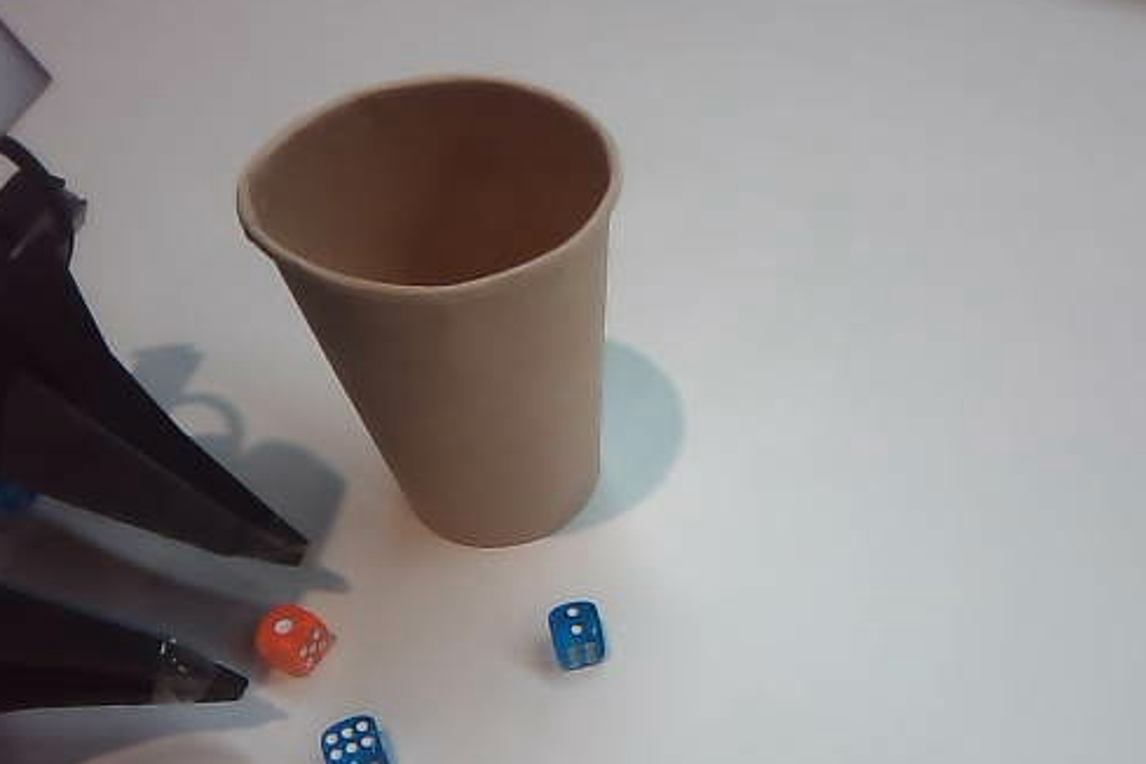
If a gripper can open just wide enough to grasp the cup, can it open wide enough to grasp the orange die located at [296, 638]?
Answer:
yes
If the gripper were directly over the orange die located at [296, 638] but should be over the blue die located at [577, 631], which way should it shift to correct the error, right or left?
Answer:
right
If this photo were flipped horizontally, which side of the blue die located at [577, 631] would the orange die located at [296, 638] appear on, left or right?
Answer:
right
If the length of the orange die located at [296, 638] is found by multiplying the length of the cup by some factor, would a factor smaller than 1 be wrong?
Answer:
no
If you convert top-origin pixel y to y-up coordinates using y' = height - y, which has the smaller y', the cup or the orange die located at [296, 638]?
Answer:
the orange die
